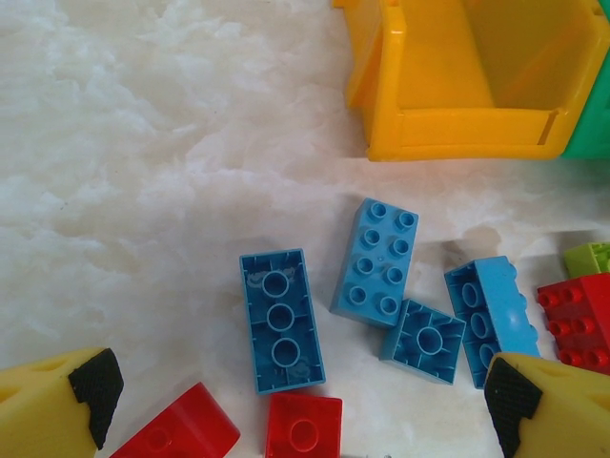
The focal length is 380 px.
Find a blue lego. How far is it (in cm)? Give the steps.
Position in the image: (422, 345)
Edges: (415, 371), (438, 311)
Size in the image = sqrt((438 - 415)^2 + (371 - 311)^2) = 64 px
True size ≈ 3.2 cm
Distance from the camera = focal length * true size / size in the image = 380 * 3.2 / 64 = 19.0 cm
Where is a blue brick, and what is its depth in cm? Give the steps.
Position in the image: (287, 357)
Edges: (274, 251), (291, 389)
Size in the image = sqrt((291 - 274)^2 + (389 - 251)^2) = 139 px
True size ≈ 6.3 cm
Distance from the camera = focal length * true size / size in the image = 380 * 6.3 / 139 = 17.2 cm
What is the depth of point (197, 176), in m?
0.219
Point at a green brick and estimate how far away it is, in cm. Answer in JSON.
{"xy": [585, 260], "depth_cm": 21.5}
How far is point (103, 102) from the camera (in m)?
0.227
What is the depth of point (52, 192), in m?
0.204
